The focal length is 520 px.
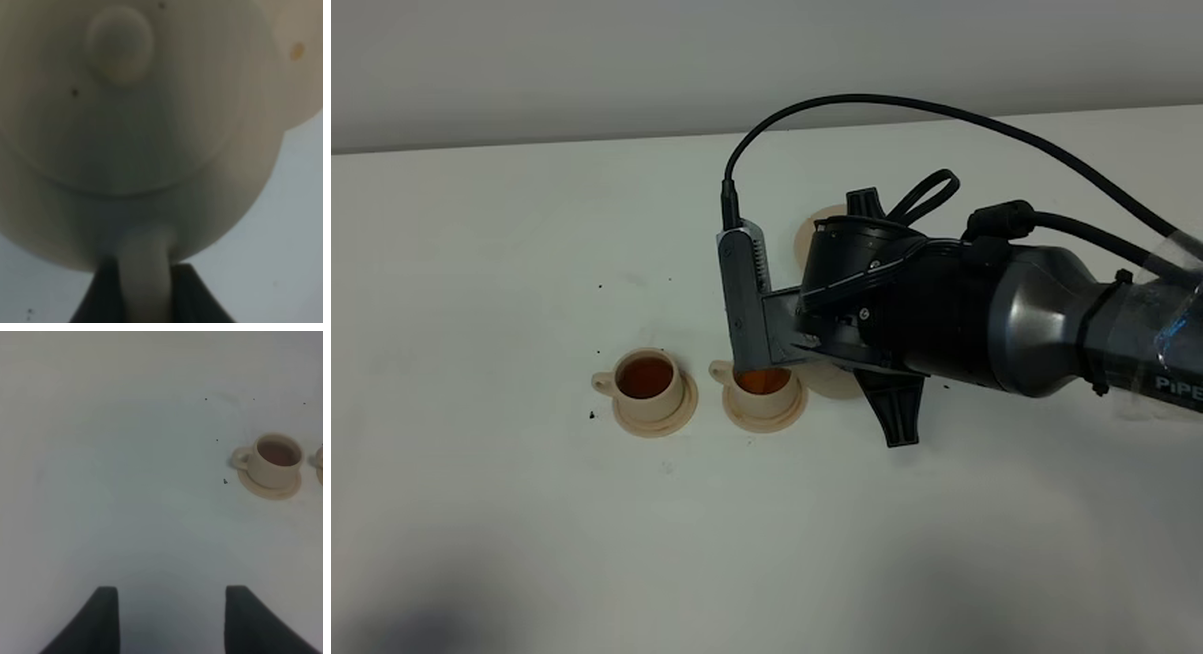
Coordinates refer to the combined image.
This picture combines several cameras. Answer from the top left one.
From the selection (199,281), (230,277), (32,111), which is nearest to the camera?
(199,281)

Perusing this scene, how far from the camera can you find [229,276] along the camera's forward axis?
1.195 ft

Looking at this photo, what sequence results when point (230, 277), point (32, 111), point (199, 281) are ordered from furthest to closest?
point (230, 277) > point (32, 111) > point (199, 281)

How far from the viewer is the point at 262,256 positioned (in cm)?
37.8

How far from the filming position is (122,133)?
0.662ft

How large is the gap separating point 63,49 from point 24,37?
0.049ft

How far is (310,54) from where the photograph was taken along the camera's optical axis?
29.9cm

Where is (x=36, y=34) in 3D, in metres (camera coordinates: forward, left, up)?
(0.189, 0.046, 0.047)

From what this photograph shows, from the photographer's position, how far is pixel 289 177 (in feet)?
1.16

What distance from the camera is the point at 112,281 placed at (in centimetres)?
10.5

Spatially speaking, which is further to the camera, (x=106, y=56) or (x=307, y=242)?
(x=307, y=242)

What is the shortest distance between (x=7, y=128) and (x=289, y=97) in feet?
0.56

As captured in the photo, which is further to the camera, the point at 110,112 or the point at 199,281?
the point at 110,112

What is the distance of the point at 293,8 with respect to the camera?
277 mm

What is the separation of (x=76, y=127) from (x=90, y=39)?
33 mm

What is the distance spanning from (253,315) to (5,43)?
0.981 feet

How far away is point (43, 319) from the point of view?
27.9 centimetres

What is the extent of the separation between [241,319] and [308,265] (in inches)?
2.92

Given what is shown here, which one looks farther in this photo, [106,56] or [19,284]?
[19,284]

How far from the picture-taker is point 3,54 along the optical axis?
189 millimetres

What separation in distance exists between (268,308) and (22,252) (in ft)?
0.76

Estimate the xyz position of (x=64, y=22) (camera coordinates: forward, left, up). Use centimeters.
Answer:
(19.1, 3.6, 5.2)

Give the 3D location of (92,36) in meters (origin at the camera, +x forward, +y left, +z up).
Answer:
(0.194, 0.026, 0.047)
